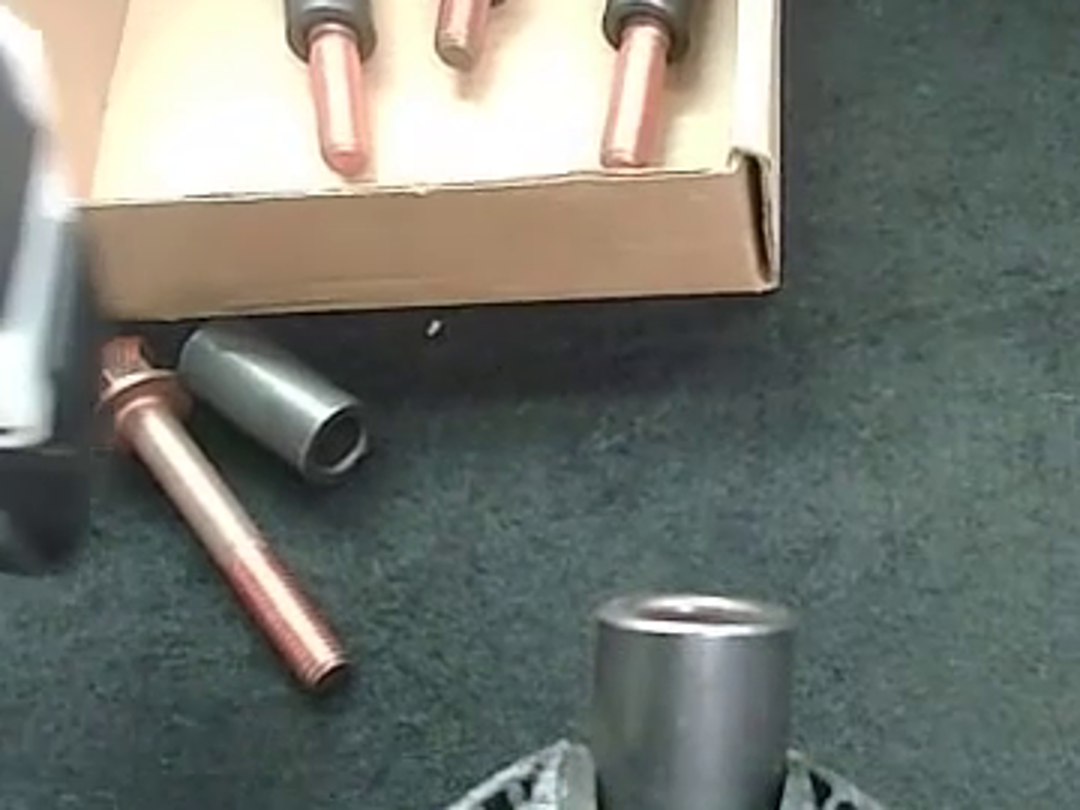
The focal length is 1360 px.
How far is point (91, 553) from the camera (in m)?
0.273
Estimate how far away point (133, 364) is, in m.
0.261
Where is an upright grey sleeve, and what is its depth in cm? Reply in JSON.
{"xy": [691, 742], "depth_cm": 12.2}
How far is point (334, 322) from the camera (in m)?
0.280
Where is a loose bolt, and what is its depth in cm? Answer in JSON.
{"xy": [220, 529], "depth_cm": 24.8}
